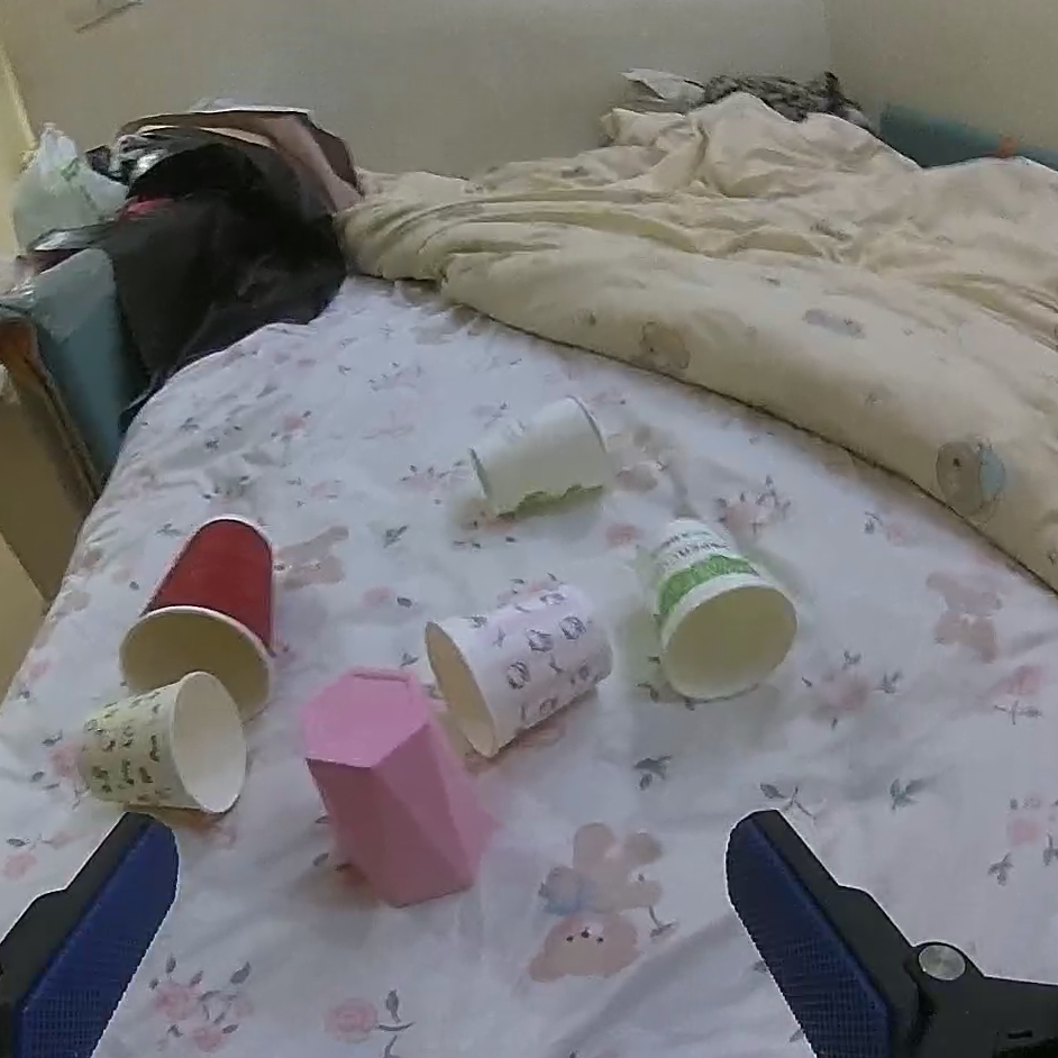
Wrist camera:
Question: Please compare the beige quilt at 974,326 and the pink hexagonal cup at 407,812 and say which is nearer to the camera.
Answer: pink hexagonal cup

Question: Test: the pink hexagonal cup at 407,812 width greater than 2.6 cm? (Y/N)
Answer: Y.

